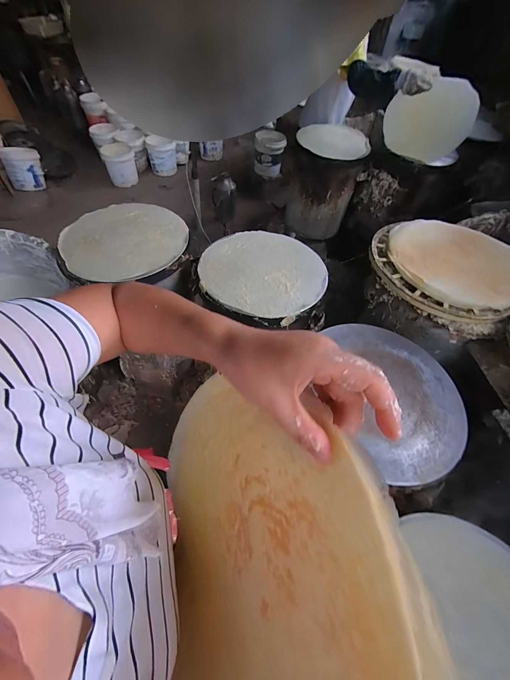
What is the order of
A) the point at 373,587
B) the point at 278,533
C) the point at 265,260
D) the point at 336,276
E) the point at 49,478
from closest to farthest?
1. the point at 373,587
2. the point at 49,478
3. the point at 278,533
4. the point at 265,260
5. the point at 336,276

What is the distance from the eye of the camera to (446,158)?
134.4cm

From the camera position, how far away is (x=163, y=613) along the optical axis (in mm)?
258

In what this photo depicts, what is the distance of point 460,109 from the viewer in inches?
44.75

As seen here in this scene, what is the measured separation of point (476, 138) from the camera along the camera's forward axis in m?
1.407

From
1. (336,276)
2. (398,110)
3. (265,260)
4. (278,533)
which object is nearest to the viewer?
(278,533)

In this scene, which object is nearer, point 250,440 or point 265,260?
point 250,440

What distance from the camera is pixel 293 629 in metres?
0.217

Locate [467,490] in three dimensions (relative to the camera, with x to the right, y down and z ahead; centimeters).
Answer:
(50.3, 35.7, 67.1)

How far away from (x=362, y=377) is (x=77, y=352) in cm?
23.9

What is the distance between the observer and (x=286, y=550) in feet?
0.746

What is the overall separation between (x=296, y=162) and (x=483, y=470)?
1559 mm

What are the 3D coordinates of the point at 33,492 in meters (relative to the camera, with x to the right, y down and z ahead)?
(-0.129, 0.089, 0.165)

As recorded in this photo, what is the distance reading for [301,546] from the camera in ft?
0.692

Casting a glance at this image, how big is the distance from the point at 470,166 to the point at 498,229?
69.3cm

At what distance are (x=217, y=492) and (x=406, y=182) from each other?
5.352ft

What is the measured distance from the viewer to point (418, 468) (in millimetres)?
528

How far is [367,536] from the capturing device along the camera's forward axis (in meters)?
0.160

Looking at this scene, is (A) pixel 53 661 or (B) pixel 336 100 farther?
(B) pixel 336 100

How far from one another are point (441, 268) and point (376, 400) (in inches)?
28.17

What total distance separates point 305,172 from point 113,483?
1.641m

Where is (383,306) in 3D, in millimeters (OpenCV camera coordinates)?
(396, -102, 872)
